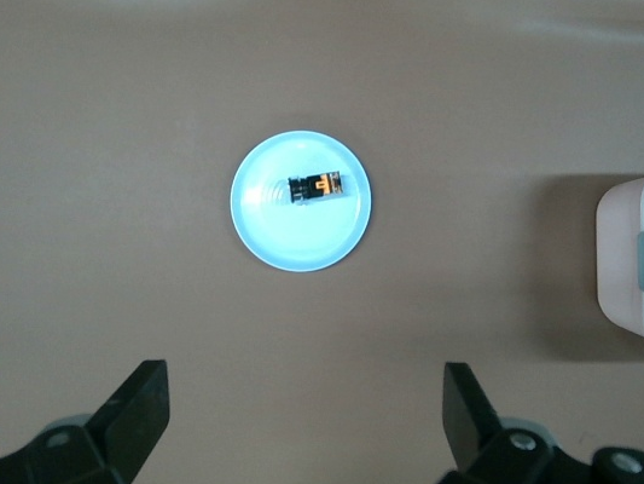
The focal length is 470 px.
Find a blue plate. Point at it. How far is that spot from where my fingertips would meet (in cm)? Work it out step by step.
Where the fingertips would meet: pixel (305, 388), depth ~ 16.4 cm
Blue plate: pixel (305, 236), depth ~ 63.1 cm
Forward = object depth - fingertip depth = 63.1 - 16.4 = 46.7 cm
Right of the fingertips ~ -3.0 cm
Down from the fingertips ~ -2.8 cm
Total distance = sqrt(forward**2 + right**2 + down**2) = sqrt(46.7**2 + (-3.0)**2 + (-2.8)**2) = 46.9 cm
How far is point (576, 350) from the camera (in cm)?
64.0
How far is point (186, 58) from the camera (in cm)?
64.2
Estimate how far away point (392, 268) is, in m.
0.64
